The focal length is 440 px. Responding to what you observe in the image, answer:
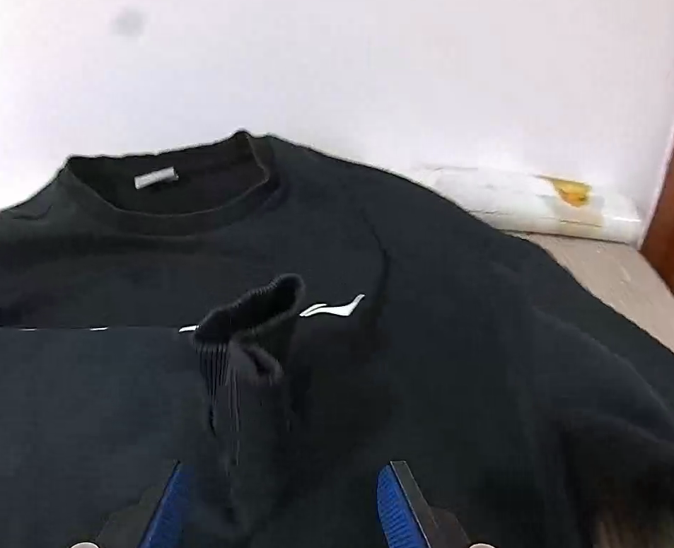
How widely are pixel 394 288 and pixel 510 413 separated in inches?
4.23

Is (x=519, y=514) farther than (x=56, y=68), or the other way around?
(x=56, y=68)

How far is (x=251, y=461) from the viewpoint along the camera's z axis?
0.15 meters

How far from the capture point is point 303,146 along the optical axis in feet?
1.11

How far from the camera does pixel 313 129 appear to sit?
0.36 m

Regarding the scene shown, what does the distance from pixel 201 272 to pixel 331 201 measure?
11.0 centimetres

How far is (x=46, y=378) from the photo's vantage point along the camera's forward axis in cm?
19.7

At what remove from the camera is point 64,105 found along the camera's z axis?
316mm

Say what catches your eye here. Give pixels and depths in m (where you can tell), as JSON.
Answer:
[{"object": "sweatshirt", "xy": [416, 372], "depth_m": 0.218}, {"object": "ribbed cuff", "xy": [254, 330]}]

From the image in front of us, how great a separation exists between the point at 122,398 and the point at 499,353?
0.20 metres

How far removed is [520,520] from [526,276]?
0.17 meters

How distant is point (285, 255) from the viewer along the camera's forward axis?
11.58 inches

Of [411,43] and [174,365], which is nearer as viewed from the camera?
[174,365]

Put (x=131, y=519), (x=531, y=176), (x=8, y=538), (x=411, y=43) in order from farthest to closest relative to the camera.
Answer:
(x=531, y=176), (x=411, y=43), (x=8, y=538), (x=131, y=519)

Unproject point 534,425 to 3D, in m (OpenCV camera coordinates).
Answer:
(0.097, 0.068, 0.186)

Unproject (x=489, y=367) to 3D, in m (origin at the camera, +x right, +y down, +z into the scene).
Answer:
(0.082, 0.047, 0.219)

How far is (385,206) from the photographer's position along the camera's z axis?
0.33 meters

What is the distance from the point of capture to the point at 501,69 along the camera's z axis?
340 millimetres
